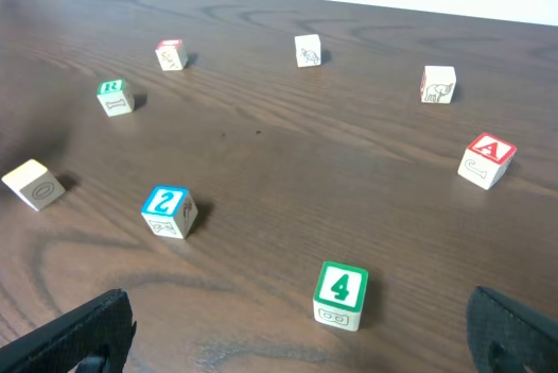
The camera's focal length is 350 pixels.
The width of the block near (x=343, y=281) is 2.9 centimeters.
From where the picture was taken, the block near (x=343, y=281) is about 21.7 centimeters away.
